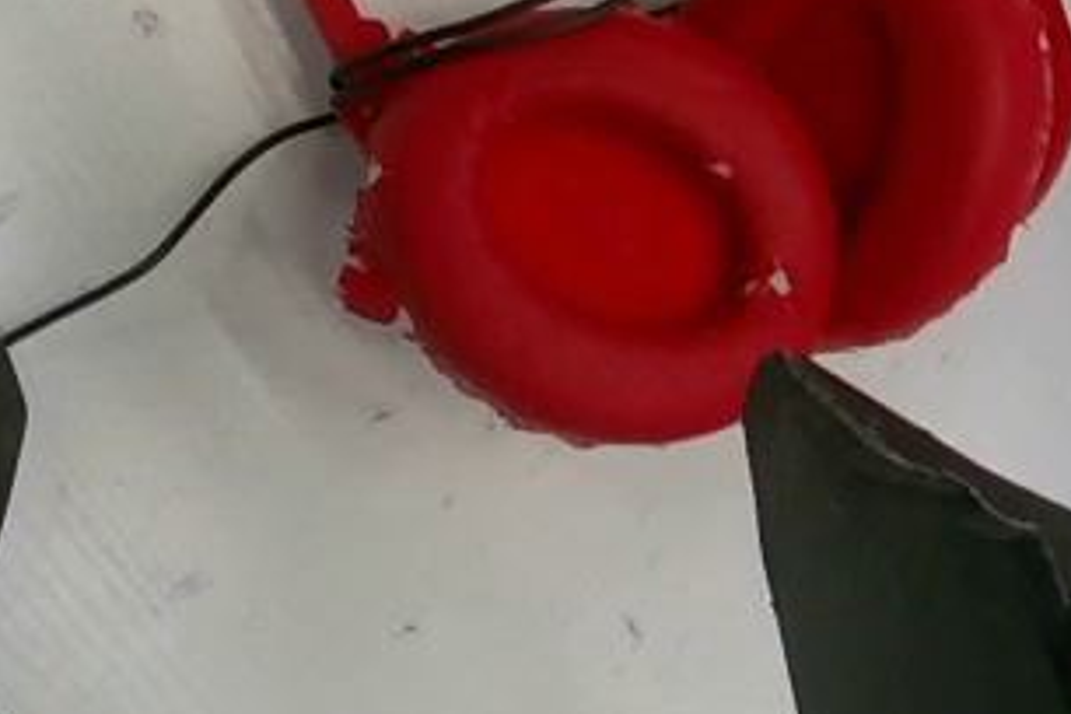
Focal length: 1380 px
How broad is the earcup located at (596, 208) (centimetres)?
approximately 8.4 centimetres
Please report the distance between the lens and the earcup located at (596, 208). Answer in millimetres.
approximately 261 millimetres
